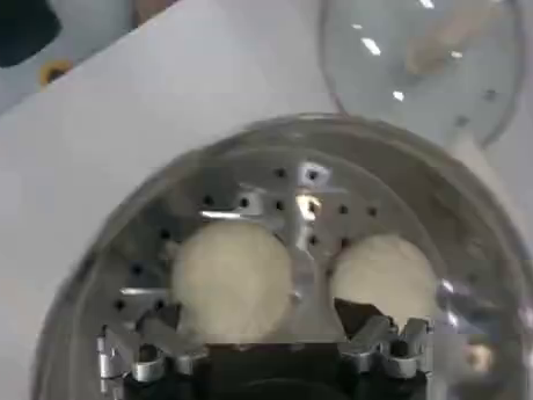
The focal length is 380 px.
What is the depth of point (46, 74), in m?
0.837
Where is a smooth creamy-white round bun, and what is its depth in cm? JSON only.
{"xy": [385, 277], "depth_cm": 23.9}
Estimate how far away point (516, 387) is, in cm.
24.1
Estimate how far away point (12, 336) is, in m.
0.356
